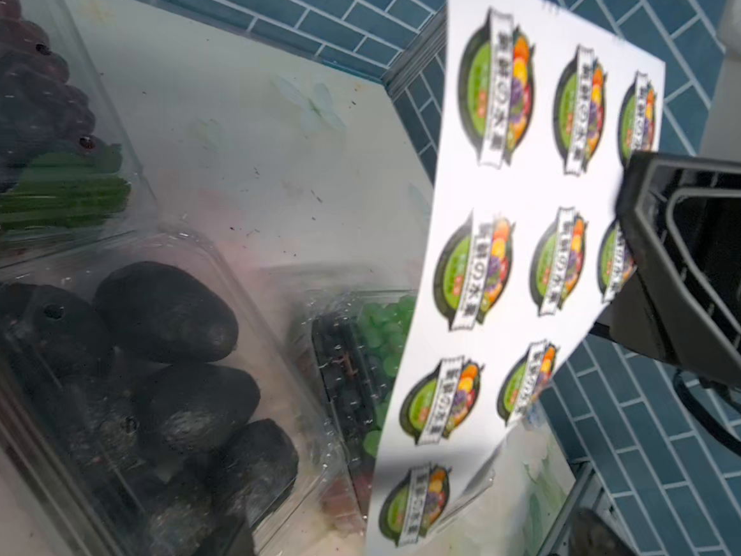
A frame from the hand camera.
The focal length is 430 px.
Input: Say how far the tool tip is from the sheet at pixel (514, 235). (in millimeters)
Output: 62 mm
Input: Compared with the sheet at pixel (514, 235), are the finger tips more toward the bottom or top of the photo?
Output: bottom
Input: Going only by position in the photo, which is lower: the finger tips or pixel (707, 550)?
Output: pixel (707, 550)
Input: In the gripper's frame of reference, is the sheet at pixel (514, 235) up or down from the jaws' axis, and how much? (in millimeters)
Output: up 55 mm
